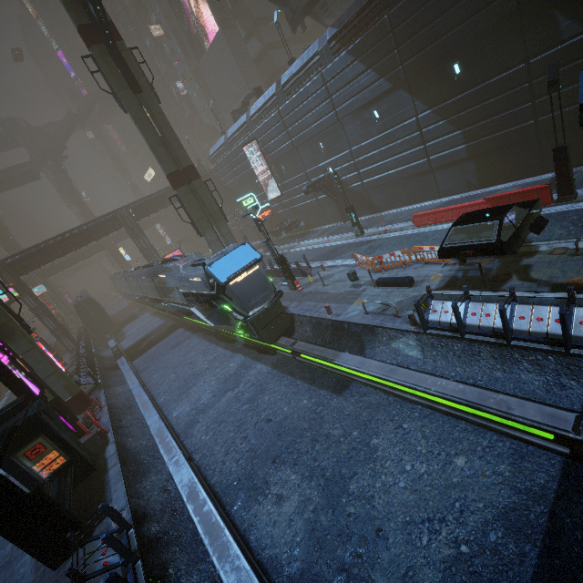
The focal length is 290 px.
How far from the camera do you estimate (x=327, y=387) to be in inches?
452

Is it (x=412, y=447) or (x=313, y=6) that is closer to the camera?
(x=412, y=447)

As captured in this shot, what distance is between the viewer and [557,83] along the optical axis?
11453 millimetres

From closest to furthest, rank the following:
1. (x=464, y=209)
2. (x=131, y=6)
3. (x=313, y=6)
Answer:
(x=464, y=209), (x=313, y=6), (x=131, y=6)

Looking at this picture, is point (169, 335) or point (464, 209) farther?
point (169, 335)

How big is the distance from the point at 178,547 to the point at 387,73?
86.4 ft

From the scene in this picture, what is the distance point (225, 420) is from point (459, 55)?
75.7 ft

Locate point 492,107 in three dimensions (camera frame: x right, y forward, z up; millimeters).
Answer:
(11531, 16734, 10537)

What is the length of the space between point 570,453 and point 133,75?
2617cm

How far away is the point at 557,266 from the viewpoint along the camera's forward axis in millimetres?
9844

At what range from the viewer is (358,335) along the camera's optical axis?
1245 centimetres

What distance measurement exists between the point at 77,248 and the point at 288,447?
37.0 m

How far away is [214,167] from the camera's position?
133ft

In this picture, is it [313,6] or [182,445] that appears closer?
[182,445]

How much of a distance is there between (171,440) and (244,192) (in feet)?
110

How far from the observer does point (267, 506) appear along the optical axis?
8383 mm

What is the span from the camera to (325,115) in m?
24.3

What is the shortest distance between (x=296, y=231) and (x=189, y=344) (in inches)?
787

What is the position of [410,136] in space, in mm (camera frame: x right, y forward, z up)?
(8430, 20672, 11014)

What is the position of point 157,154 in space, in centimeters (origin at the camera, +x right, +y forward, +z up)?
(-913, 1981, 932)

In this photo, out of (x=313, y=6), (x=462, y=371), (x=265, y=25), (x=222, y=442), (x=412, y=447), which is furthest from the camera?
(x=265, y=25)

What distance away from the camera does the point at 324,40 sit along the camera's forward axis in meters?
21.9

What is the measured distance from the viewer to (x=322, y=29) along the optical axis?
4656cm
